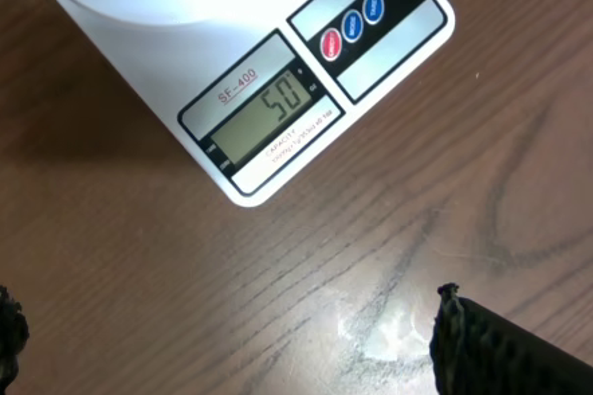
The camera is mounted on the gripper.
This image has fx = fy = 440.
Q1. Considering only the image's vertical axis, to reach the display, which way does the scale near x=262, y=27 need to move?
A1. down

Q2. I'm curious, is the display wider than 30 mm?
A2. no

